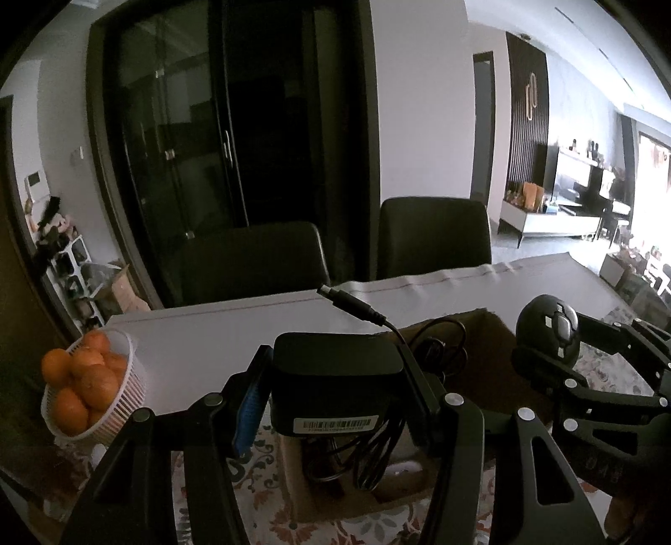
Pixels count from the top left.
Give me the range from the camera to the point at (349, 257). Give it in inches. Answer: 68.8 inches
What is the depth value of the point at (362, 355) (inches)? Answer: 3.9 inches
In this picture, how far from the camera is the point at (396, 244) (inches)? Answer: 28.3 inches
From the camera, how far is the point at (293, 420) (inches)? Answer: 3.7 inches
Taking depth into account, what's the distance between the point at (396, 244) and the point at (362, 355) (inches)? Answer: 25.9 inches
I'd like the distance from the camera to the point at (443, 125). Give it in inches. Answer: 43.3 inches
